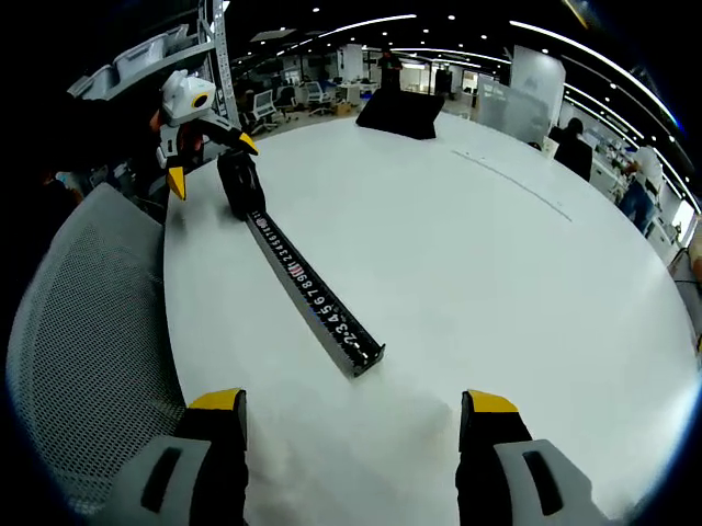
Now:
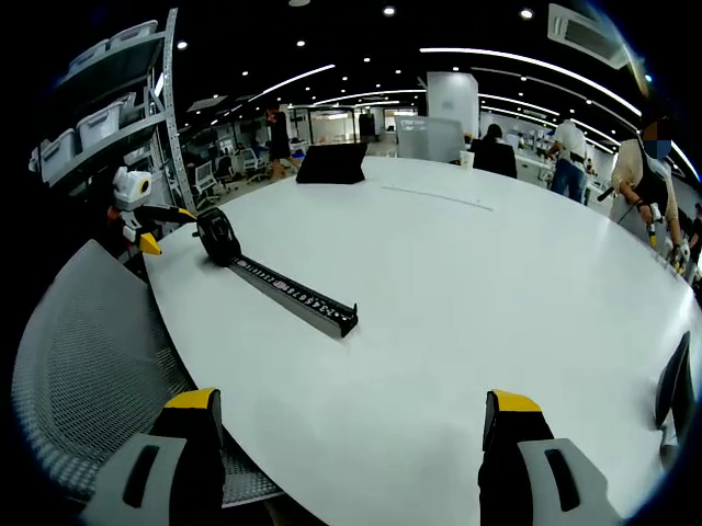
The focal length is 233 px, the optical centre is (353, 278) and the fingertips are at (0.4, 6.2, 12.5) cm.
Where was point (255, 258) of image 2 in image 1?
[277, 217]
